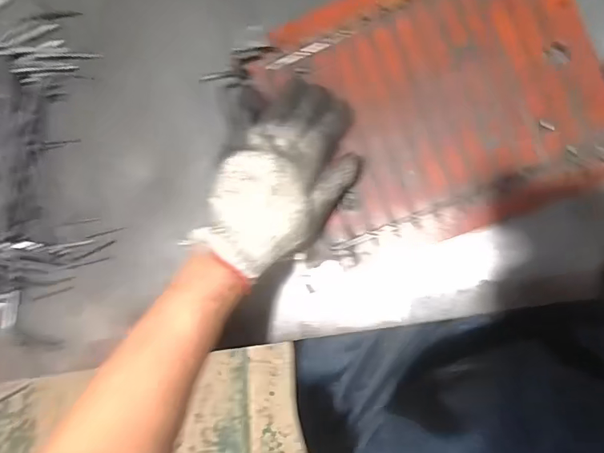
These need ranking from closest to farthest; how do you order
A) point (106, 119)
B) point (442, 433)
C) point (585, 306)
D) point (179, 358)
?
point (442, 433), point (179, 358), point (585, 306), point (106, 119)

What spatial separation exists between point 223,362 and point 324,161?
37.04 inches

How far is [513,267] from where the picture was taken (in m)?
0.377

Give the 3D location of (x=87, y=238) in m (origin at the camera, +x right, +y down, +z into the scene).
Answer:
(-0.208, 0.015, 0.508)

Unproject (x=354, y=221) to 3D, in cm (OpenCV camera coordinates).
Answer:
(5.0, -0.4, 41.4)

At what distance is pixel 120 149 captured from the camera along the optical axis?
0.512 m

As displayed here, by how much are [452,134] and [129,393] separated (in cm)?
31.5

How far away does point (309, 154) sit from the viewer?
389 millimetres

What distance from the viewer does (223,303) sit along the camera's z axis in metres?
0.349

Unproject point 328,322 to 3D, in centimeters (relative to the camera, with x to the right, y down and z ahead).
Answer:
(2.8, 9.3, 44.0)

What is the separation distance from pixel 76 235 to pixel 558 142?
1.575 feet

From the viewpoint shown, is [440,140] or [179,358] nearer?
[179,358]

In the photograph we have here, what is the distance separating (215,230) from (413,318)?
7.28 inches

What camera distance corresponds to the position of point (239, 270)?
0.360 meters

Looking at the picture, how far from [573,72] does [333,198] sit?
0.232 m

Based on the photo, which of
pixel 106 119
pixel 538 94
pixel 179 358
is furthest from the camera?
pixel 106 119

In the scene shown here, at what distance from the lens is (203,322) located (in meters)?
0.336

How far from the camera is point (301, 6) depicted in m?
0.477

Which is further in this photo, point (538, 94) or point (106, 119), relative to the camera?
point (106, 119)

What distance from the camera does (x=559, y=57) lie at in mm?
376

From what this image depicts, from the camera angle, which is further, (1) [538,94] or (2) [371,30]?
(2) [371,30]

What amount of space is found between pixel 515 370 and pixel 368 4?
0.353m

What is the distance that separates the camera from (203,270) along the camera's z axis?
36.1cm
